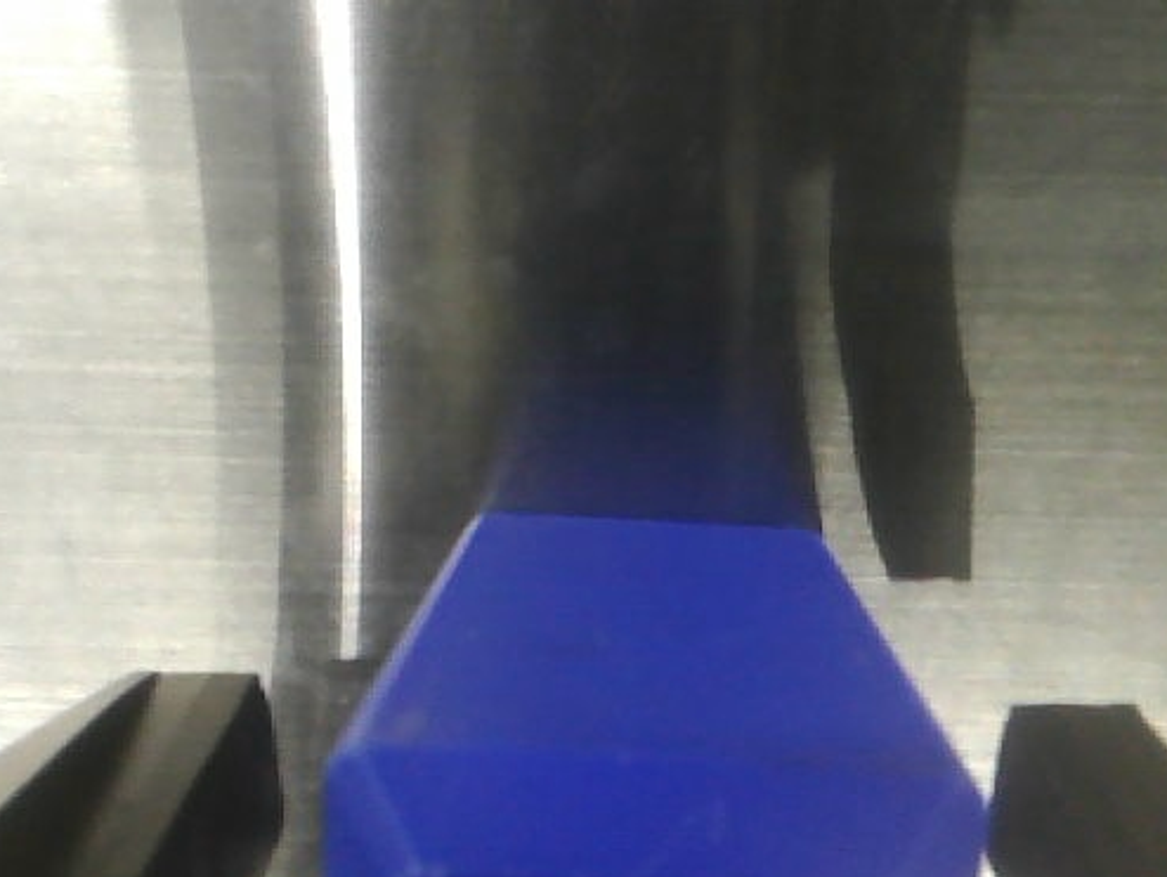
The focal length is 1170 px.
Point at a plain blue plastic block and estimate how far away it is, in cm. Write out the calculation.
Location: (655, 816)
Endpoints: (326, 823), (981, 827)
Size in the image = sqrt((981 - 326)**2 + (827 - 823)**2) = 655 px
Physical size ~ 4.6 cm
Distance from the camera = focal length * physical size / size in the image = 1170 * 4.6 / 655 = 8.2 cm
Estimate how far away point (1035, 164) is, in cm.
13.5
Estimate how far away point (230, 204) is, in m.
0.140
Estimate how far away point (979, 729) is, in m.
0.152
